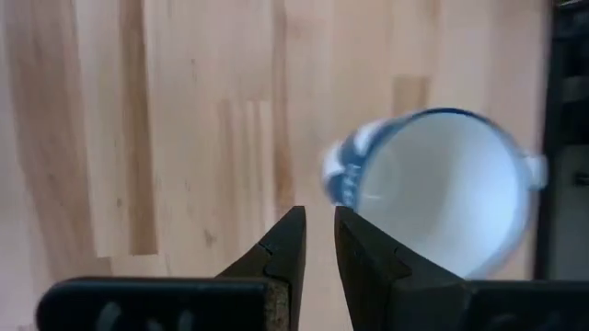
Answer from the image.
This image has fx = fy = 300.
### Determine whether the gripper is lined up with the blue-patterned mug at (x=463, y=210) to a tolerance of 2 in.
nope

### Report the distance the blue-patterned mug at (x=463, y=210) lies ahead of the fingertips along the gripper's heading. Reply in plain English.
The blue-patterned mug at (x=463, y=210) lies ahead of the gripper tips, along the gripper axis, by 27 mm.

